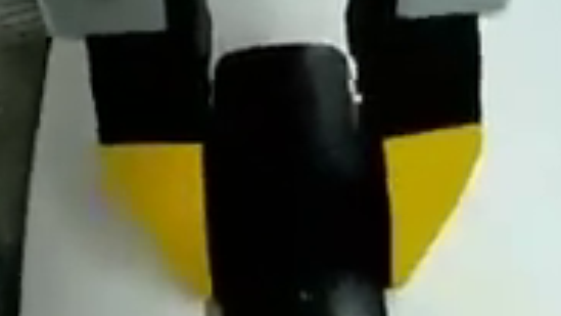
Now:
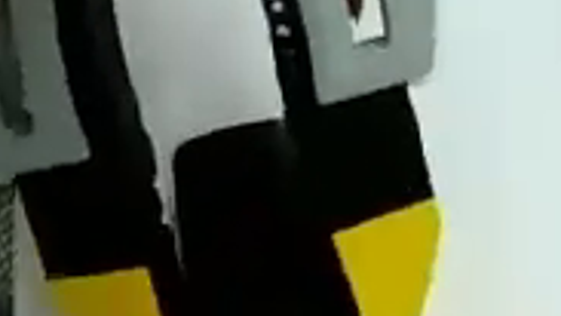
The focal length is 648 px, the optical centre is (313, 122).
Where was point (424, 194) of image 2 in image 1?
[473, 119]
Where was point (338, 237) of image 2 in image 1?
[388, 144]
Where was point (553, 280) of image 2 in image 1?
[558, 226]
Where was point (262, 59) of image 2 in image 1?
out of view
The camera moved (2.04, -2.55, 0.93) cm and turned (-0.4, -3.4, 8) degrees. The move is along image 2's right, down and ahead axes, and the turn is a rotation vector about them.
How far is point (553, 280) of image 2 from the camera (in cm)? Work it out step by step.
Same point in image 1: (558, 226)
Lens distortion: too large to triangulate
Estimated depth ≈ 16.8 cm
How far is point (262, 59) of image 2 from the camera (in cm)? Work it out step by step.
Same point in image 1: out of view, so can't triangulate
Estimated depth ≈ 21.7 cm
